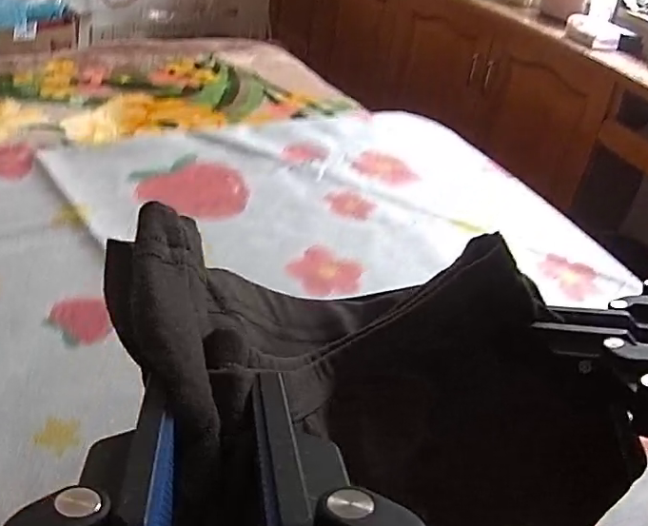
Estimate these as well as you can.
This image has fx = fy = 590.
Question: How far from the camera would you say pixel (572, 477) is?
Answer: The depth is 14.3cm.

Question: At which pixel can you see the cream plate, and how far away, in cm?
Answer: I don't see the cream plate anywhere in the frame.

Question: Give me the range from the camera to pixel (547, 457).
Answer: The camera is 14.1cm from pixel (547, 457).

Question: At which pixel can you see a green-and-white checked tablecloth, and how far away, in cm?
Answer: There isn't a green-and-white checked tablecloth in this view.

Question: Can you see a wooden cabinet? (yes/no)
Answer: Yes.

